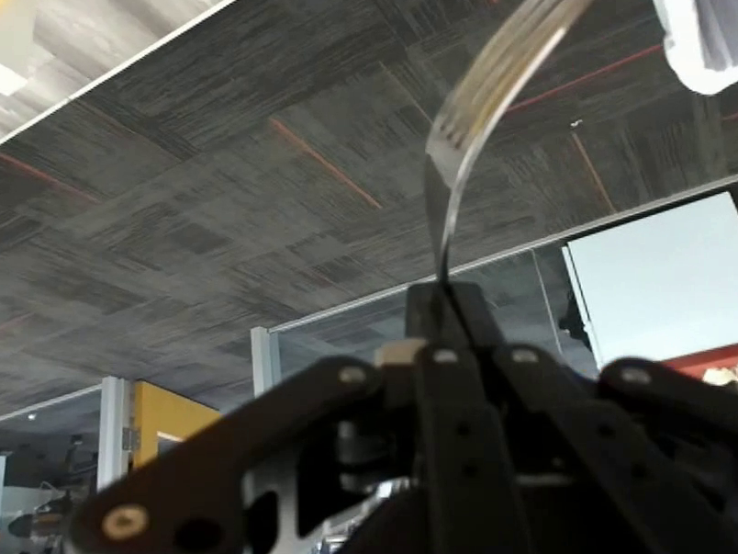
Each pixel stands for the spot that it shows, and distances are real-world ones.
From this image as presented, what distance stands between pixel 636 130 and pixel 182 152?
1.31m

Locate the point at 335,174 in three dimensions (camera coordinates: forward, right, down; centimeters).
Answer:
(199.5, -10.1, -30.7)

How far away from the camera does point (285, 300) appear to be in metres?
2.77

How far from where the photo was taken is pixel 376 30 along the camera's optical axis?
4.939ft

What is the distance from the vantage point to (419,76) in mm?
1659

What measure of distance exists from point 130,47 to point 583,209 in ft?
5.33

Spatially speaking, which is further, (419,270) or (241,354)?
(241,354)

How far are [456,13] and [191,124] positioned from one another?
0.70 meters

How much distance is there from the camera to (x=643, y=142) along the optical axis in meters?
2.09

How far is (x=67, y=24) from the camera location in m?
1.35

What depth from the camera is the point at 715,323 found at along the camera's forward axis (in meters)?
2.39

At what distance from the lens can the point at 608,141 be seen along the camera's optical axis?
6.720 ft

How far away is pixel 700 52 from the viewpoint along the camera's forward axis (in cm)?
60.3

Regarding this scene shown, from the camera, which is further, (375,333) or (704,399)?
(375,333)

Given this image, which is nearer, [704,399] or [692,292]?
[704,399]

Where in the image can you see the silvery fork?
(469,112)

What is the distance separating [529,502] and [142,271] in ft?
7.97

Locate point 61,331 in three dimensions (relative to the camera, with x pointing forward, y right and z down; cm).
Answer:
(275.8, -129.3, 22.7)
